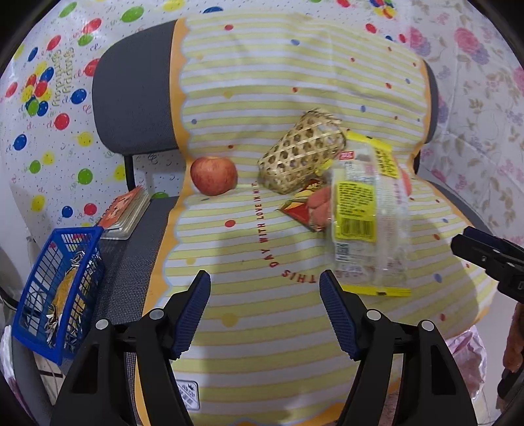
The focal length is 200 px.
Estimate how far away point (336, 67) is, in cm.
26.9
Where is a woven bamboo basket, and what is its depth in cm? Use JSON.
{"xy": [317, 138], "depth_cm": 26.4}
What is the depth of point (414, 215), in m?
0.294
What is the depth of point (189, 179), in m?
0.368
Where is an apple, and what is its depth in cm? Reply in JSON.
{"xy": [213, 175], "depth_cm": 31.1}
